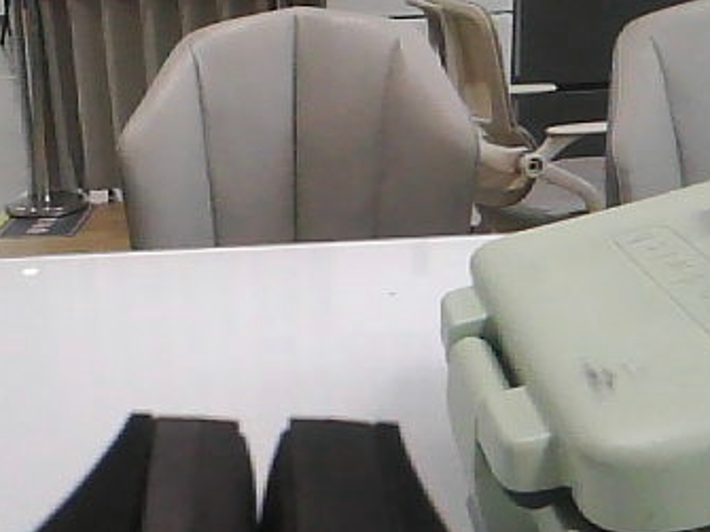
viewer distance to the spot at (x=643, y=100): 136.1 centimeters
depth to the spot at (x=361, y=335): 73.9 centimeters
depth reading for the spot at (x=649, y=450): 35.7 centimeters
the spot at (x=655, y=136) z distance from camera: 136.1 centimeters
